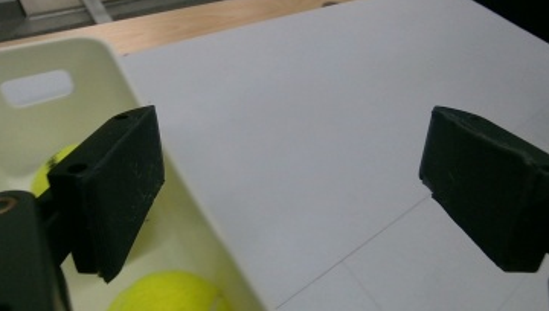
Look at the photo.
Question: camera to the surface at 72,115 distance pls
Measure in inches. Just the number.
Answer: 9.7

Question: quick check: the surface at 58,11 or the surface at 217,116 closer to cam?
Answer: surface at 217,116

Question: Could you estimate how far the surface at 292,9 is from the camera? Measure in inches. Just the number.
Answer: 20.6

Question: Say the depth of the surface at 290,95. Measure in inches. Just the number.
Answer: 14.0

